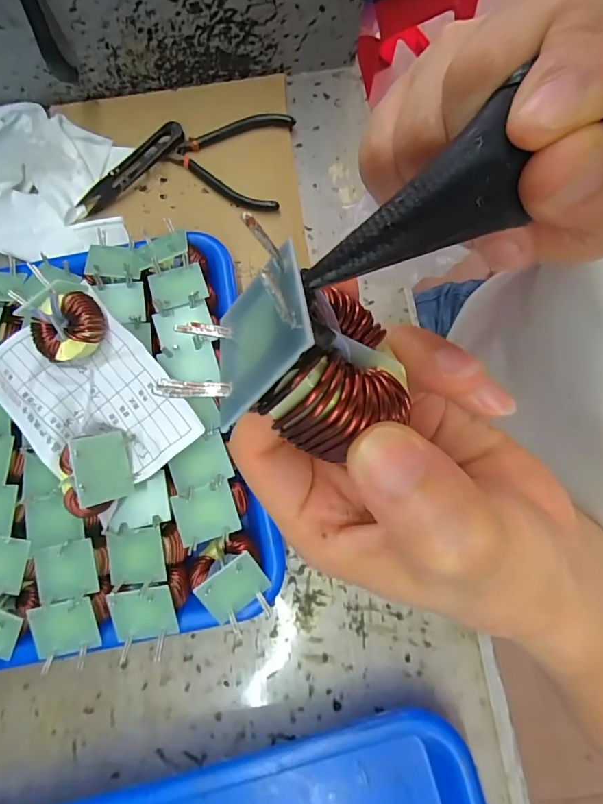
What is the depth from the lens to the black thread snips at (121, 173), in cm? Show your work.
Edge pixels: (72, 221), (182, 127)
Actual span across the line of sight ≈ 11.8 cm
Span in the image = √((182 - 72)² + (221 - 127)²) = 145 px
Focal length ≈ 450 px
Depth = focal length · actual span / span in the image = 450 · 11.8 / 145 = 36.6 cm
